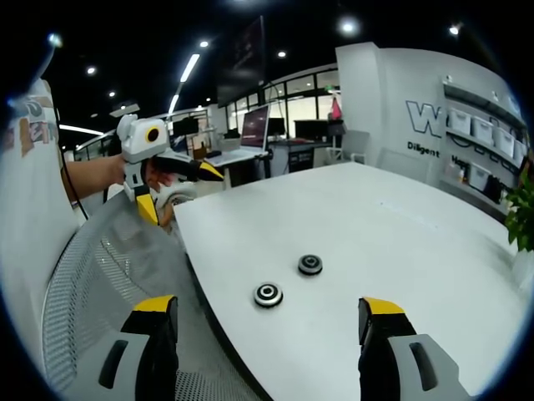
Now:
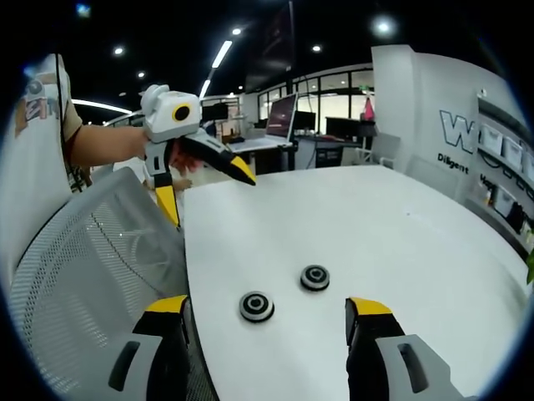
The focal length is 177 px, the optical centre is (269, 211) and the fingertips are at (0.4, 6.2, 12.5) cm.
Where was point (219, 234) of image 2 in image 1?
[216, 240]
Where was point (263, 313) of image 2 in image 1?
[274, 298]
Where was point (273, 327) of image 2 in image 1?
[284, 310]
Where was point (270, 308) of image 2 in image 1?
[280, 294]
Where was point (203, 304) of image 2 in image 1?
[219, 298]
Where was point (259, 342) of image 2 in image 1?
[274, 324]
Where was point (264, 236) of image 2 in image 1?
[257, 237]
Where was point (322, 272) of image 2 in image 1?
[315, 260]
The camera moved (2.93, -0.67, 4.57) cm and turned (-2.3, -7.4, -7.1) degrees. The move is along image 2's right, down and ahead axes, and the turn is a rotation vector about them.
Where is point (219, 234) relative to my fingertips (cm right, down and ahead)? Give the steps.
In image 1: (216, 240)
Lens distortion: small
Without the rotation = (216, 240) rotated by (2.3, 7.4, 7.1) degrees = (238, 227)
Parallax in x = 238 - 219 = 19 px
Pixels from centre = 238 - 269 = -31 px
Depth = (focal length · move right - pixels from centre · move ahead) / parallax = (177 · 2.93 - (-31) · 4.57) / 19 = (518.61 - (-141.67)) / 19 = 660.28 / 19 = 34.8 cm
Right of the camera ≈ -10.2 cm
Down from the camera ≈ 4.6 cm
Offset = (right, down, depth) - fingertips = (-10.2, 4.6, 34.8) - (0.4, 6.2, 12.5) = (-10.6, -1.6, 22.3) cm
Is that point where the fingertips would close? no
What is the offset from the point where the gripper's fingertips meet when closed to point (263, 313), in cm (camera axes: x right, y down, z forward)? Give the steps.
In image 1: (274, 298)
Lens distortion: large, but it has little effect on this depth
Without the rotation = (274, 298) rotated by (2.3, 7.4, 7.1) degrees = (286, 291)
Parallax in x = 286 - 263 = 23 px
Pixels from centre = 286 - 269 = 17 px
Depth = (focal length · move right - pixels from centre · move ahead) / parallax = (177 · 2.93 - 17 · 4.57) / 23 = (518.61 - 77.69) / 23 = 440.92 / 23 = 19.2 cm
Right of the camera ≈ -0.7 cm
Down from the camera ≈ 12.4 cm
Offset = (right, down, depth) - fingertips = (-0.7, 12.4, 19.2) - (0.4, 6.2, 12.5) = (-1.1, 6.2, 6.7) cm
Is that point where the fingertips would close? no
